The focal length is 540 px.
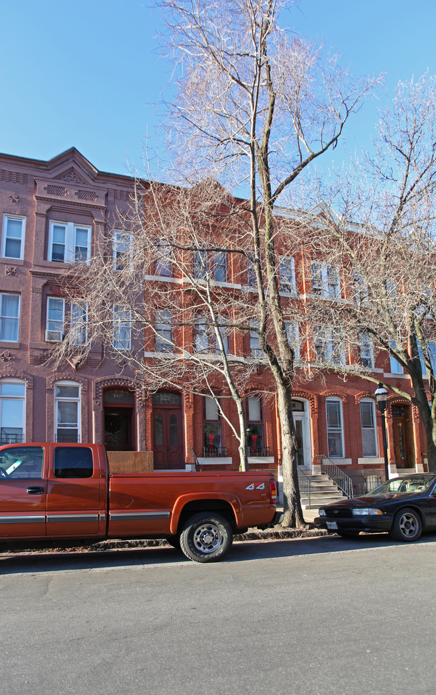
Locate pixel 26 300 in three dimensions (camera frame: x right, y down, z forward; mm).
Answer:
(-6412, -1583, 17953)

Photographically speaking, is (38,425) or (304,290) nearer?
(38,425)

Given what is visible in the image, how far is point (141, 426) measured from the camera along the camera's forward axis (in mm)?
18531

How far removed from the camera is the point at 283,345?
41.5ft

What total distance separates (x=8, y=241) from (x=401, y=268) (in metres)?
12.8

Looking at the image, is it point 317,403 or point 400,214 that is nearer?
point 400,214

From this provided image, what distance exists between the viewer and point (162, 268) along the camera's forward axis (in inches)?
773

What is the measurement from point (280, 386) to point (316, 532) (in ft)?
10.8

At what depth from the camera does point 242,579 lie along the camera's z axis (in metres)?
7.32

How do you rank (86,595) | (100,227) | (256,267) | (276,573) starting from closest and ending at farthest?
(86,595), (276,573), (256,267), (100,227)

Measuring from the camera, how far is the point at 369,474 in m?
22.3

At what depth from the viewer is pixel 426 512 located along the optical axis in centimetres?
1090

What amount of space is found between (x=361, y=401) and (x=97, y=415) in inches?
451

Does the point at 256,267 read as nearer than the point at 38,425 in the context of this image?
Yes

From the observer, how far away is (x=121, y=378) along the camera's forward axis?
727 inches

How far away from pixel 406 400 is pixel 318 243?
37.7ft

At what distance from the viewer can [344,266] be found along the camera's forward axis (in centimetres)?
1520

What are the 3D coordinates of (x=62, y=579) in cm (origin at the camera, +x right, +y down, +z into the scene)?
(-218, 326, 752)

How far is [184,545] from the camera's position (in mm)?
8500

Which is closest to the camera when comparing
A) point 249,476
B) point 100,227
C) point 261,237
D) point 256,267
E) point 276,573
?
point 276,573

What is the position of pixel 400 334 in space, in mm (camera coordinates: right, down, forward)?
(5369, -384, 15750)

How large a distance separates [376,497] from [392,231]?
283 inches

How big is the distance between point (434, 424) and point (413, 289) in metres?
4.46
